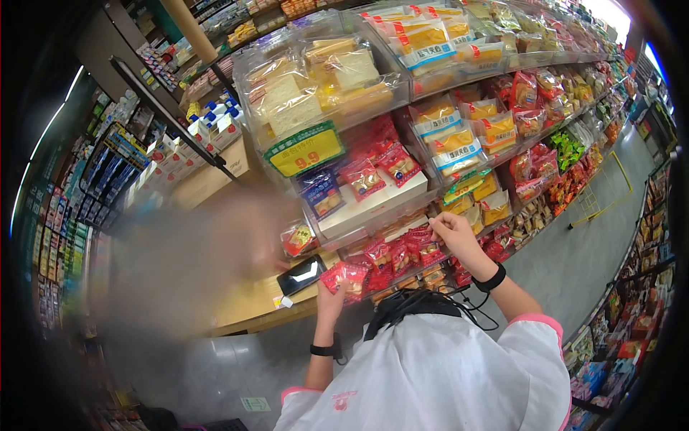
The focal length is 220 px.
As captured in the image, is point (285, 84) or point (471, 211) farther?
point (471, 211)

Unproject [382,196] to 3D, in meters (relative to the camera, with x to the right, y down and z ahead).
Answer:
(0.081, -0.019, 0.514)

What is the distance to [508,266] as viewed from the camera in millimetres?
1300

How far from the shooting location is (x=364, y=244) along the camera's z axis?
632 millimetres

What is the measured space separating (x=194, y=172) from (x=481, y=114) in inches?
35.90

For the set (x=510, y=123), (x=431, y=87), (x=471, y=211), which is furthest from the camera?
(x=471, y=211)

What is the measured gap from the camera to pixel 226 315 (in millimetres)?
640

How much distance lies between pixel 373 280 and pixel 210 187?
56.3 cm

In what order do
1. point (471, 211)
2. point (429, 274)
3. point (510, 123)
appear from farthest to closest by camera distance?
point (429, 274) > point (471, 211) > point (510, 123)

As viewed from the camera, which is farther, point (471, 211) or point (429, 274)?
point (429, 274)

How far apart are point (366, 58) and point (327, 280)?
523 millimetres

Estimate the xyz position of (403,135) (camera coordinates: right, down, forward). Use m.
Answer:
(0.143, -0.178, 0.541)

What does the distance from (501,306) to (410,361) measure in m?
0.21

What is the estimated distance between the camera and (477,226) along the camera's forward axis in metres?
0.62

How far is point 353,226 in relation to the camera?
0.54 m

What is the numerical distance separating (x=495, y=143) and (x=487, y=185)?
19.8cm

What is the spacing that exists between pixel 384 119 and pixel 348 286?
1.415 ft

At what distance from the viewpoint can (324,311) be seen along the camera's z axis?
1.469 ft

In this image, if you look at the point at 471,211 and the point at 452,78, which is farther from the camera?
the point at 471,211

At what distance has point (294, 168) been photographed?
0.43 meters

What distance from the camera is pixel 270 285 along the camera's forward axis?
2.114 feet

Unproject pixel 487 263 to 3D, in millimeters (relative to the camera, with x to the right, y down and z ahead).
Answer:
(238, 101, 313)

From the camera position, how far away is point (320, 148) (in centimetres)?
40.9
